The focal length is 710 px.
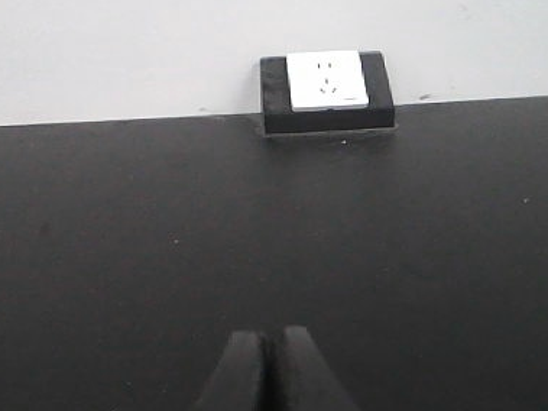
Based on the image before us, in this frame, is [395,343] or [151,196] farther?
[151,196]

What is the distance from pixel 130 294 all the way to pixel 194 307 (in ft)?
0.154

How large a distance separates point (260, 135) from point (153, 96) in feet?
0.513

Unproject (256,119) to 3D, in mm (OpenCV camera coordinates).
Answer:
(-20, -101, 829)

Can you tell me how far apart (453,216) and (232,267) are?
0.628 ft

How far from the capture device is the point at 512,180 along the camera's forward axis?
0.641 metres

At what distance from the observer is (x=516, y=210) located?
0.584m

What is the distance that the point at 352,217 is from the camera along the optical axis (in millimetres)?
574

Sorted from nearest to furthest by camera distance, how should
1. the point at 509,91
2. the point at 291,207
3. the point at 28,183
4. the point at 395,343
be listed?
1. the point at 395,343
2. the point at 291,207
3. the point at 28,183
4. the point at 509,91

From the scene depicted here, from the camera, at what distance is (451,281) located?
0.480m

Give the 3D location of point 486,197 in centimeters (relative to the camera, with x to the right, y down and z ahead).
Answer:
(18.0, -0.7, 60.7)

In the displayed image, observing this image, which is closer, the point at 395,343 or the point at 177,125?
the point at 395,343

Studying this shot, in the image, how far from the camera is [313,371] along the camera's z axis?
102mm

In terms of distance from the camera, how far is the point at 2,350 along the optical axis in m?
0.414

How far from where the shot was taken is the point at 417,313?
1.457ft

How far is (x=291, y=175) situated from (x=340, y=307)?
23.1cm

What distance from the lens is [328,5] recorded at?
0.819 m

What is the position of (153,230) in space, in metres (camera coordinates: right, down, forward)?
(-0.094, 0.020, 0.557)

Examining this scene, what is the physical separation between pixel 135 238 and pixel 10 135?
0.316m

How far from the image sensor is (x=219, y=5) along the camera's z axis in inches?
31.78

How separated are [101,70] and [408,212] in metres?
0.425

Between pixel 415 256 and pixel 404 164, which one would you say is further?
pixel 404 164

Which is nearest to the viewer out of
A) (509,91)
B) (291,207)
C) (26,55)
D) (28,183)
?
(291,207)
